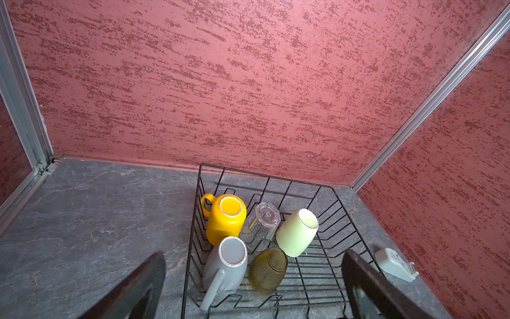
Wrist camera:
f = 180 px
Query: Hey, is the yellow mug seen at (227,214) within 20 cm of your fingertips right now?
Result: No.
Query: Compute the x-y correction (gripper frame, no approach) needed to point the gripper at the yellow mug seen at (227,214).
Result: 5.4 cm to the left, 18.0 cm down.
